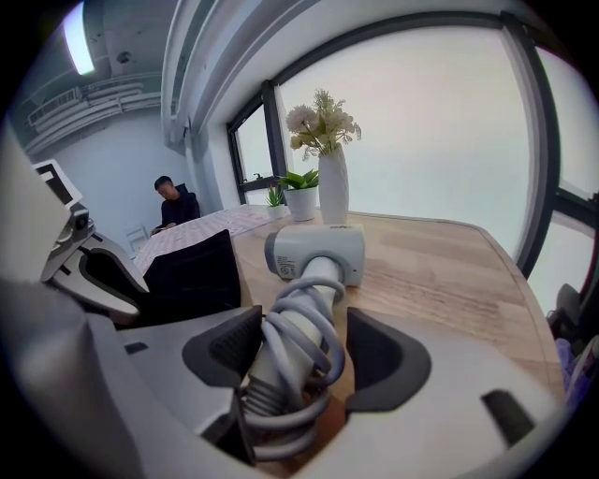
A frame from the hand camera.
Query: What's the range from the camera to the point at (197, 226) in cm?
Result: 62.7cm
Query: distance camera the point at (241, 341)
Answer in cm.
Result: 6.3cm
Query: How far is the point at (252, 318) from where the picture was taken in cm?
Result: 7.6cm
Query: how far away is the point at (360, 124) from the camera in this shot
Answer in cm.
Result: 64.9cm
